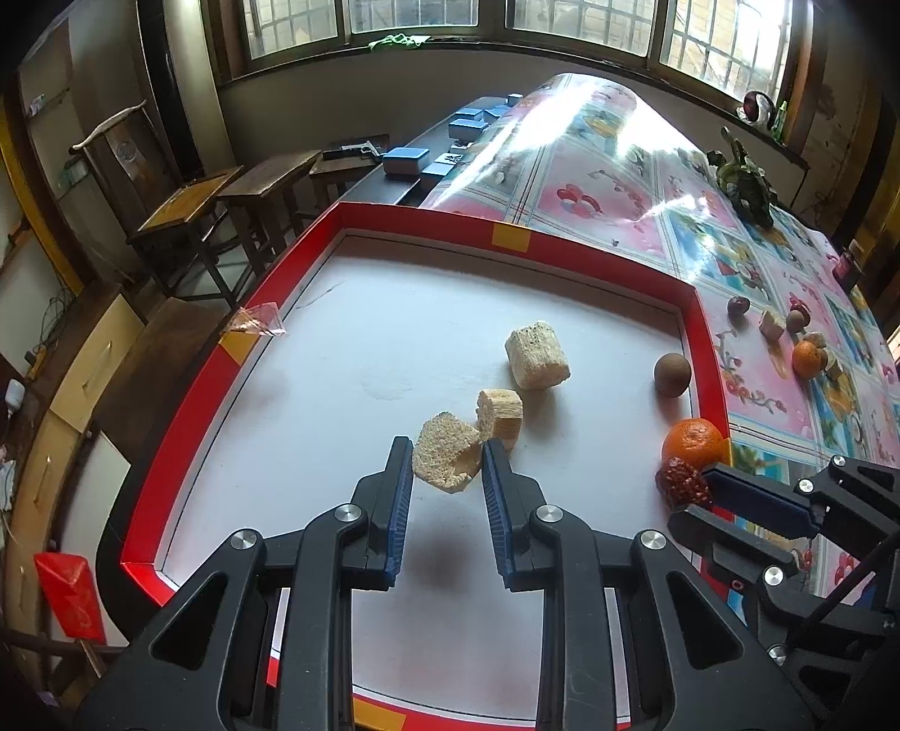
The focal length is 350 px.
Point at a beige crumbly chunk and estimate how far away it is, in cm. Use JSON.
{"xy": [539, 364], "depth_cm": 14.9}
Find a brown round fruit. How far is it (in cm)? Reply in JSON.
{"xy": [673, 369], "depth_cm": 16.2}
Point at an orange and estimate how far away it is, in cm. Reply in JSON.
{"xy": [695, 440], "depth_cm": 12.7}
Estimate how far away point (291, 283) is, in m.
0.19
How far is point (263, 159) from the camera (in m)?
1.37
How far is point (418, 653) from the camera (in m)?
0.10
